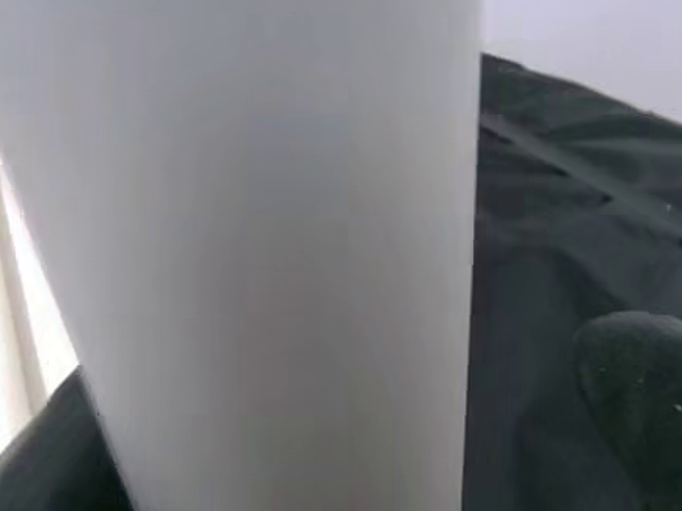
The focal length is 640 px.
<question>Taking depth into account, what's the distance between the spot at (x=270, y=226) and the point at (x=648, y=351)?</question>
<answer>roughly 5.7cm</answer>
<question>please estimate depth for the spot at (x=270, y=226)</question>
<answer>Close to 5.3cm.</answer>
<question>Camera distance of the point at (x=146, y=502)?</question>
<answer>I'd say 6.4cm.</answer>
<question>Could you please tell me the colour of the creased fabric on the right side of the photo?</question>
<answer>Dark grey, nearly black</answer>
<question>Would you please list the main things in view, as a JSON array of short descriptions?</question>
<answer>["large smooth surface filling the middle", "creased fabric", "rounded fuzzy object at the right edge", "plain pale area at the top right", "bright pale strip at the left edge", "dark area at the bottom left"]</answer>
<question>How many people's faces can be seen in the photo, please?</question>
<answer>There are no faces in view.</answer>
